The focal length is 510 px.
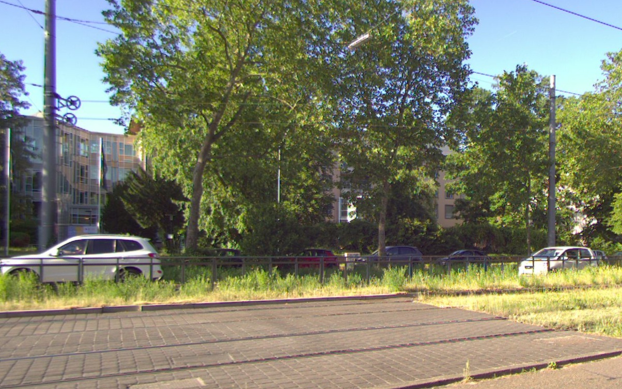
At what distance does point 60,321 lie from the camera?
874 cm

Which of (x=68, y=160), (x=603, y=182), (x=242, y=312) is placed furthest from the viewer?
(x=68, y=160)

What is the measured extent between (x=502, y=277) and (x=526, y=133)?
21.2 meters

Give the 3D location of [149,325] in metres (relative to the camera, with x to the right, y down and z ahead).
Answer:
(-2.43, 1.93, 8.05)

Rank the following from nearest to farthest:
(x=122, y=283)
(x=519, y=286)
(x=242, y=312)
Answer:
1. (x=242, y=312)
2. (x=122, y=283)
3. (x=519, y=286)

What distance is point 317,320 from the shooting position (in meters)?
8.29

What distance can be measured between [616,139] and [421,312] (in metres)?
34.8

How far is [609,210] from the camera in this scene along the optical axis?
51.7 meters

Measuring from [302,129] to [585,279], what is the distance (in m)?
13.3

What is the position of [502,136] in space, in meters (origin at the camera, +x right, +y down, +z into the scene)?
(12.81, -3.75, 32.91)

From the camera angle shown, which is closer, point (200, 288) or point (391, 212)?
point (200, 288)

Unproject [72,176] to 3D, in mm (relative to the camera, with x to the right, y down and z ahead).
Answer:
(-31202, -2057, 73418)

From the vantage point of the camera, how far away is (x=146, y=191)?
5161 centimetres

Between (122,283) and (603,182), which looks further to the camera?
(603,182)

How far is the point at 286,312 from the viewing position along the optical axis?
938cm

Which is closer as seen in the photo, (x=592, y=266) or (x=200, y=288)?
(x=200, y=288)

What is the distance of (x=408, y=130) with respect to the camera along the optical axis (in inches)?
1106

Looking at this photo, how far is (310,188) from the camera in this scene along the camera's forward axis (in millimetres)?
58239

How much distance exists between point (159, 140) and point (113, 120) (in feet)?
37.1

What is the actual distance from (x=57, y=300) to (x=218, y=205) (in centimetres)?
2986

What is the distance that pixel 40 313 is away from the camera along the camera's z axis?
9.58 meters

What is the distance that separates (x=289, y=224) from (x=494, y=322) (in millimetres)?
15190

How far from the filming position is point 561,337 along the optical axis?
6746 millimetres
